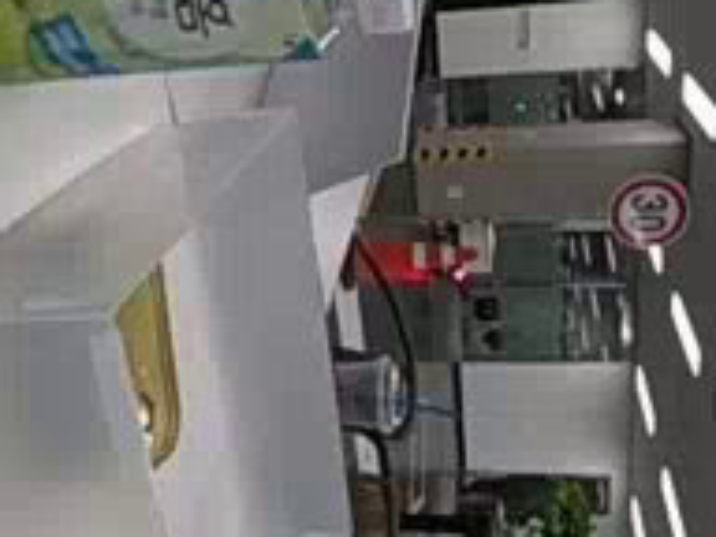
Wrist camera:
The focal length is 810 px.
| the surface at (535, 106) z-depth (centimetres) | 1005.3 |
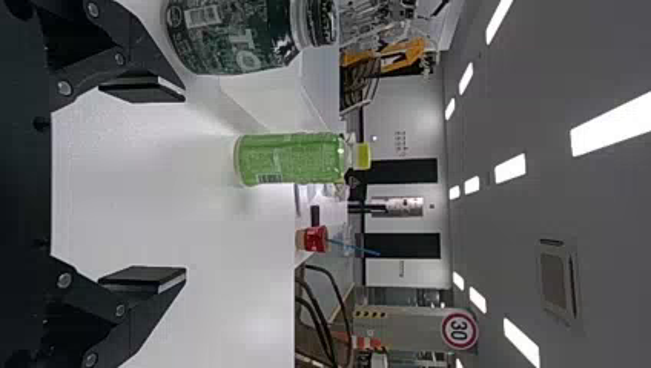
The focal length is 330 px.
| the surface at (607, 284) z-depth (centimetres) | 283.4 |
